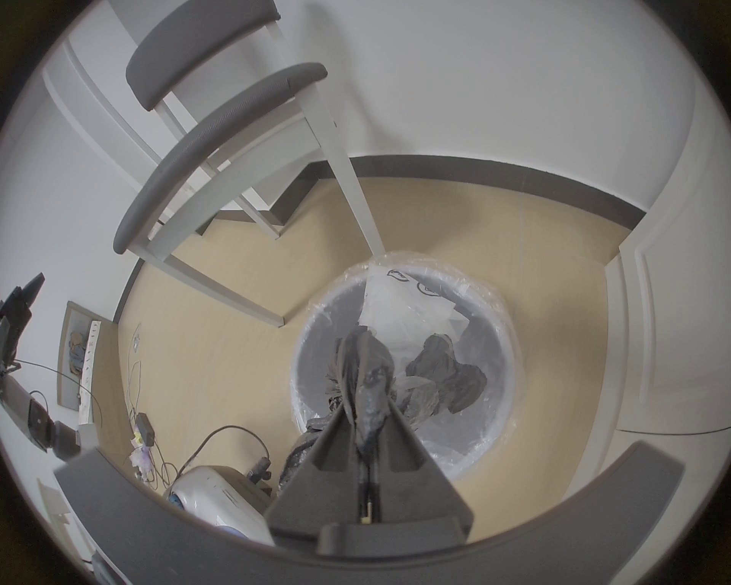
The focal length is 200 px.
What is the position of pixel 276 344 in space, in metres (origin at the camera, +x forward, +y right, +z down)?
(0.520, -0.249, 0.146)

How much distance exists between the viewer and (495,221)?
46.5cm

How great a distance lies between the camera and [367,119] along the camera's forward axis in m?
0.49

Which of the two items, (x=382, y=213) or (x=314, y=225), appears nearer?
(x=382, y=213)

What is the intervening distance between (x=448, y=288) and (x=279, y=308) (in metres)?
0.52

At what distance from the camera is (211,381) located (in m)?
0.55

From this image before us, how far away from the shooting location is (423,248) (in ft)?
1.64

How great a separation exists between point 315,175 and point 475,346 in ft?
2.93

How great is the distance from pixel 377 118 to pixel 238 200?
501mm

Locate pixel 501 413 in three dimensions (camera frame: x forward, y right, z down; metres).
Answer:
(0.133, 0.118, 0.104)

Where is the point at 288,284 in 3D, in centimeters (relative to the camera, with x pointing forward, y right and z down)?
(59.6, -24.0, -2.6)

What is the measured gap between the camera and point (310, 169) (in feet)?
2.46

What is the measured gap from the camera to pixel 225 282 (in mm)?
725

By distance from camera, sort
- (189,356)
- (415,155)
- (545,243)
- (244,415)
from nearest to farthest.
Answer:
(545,243)
(244,415)
(415,155)
(189,356)

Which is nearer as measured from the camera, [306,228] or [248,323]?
[248,323]

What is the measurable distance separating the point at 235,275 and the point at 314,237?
37.9cm

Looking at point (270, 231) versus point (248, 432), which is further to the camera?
point (270, 231)

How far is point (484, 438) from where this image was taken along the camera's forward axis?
13.1cm

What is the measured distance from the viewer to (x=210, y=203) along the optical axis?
197 millimetres

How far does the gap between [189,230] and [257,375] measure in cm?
43.5

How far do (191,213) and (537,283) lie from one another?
25.88 inches

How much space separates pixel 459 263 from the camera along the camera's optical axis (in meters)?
0.45

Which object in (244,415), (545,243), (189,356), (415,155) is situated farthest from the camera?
(189,356)
